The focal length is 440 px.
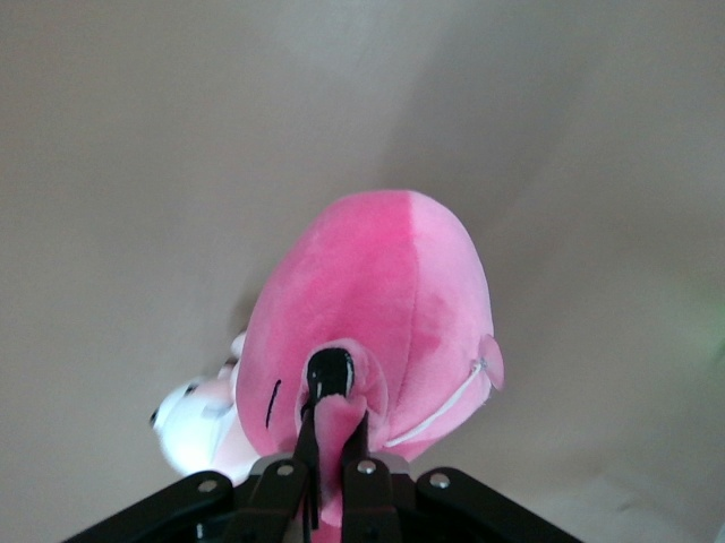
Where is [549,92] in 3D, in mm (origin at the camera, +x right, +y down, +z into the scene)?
(192, -188, 452)

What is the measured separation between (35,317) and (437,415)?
0.56 metres

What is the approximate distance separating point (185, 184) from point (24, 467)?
0.48 metres

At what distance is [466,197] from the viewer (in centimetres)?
48.8

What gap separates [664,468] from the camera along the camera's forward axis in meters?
0.62

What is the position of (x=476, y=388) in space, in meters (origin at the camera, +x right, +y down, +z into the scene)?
(0.049, 0.051, 0.195)

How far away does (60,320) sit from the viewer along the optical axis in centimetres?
53.2

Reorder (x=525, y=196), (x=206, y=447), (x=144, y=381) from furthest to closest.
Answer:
(x=144, y=381) > (x=525, y=196) > (x=206, y=447)

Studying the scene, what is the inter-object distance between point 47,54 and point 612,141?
0.59 m

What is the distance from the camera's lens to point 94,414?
1.899 feet

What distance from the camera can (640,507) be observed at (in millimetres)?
647

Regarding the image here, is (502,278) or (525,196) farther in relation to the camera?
(502,278)

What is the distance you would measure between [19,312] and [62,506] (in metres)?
0.31

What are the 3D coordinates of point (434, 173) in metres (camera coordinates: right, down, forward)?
(0.076, -0.109, 0.479)

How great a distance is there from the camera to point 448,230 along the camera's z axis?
201 millimetres

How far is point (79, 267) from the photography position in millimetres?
510

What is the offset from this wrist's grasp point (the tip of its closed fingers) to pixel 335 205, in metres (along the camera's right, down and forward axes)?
(-0.003, -0.092, 0.041)

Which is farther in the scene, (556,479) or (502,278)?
(556,479)

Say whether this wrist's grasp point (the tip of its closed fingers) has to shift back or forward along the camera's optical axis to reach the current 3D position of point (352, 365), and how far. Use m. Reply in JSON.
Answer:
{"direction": "back", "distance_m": 0.025}

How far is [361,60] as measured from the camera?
44.0 centimetres

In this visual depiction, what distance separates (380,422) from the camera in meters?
0.15

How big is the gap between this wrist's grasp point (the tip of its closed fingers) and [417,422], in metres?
0.03

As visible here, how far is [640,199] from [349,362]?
487 mm

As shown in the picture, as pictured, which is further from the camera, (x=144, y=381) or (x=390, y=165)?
(x=144, y=381)

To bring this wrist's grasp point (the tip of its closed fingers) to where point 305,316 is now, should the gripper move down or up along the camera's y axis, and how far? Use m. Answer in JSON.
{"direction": "up", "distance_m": 0.044}

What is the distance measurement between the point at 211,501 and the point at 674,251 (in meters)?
0.58

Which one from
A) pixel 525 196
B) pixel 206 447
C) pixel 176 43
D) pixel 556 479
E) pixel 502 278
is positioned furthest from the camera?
pixel 556 479
